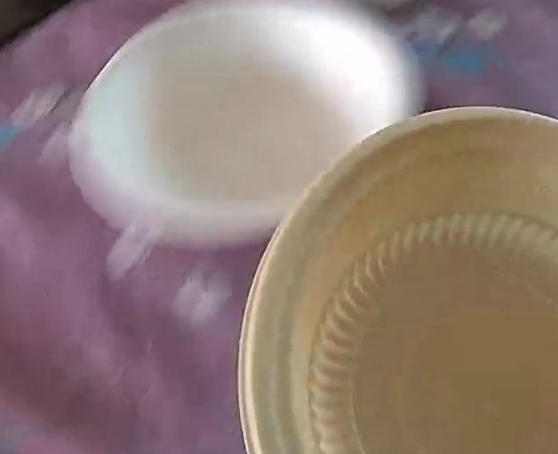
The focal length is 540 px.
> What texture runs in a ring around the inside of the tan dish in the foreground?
It has a ring of raised, slanted ridges.
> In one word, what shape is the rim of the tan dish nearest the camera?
Round
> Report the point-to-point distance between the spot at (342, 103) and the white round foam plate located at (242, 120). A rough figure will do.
0.05 metres.
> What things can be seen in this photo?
A tan ridged dish and a blurry white dish are seen over a purple patterned cloth.
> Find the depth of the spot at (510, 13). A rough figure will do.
0.30 metres.
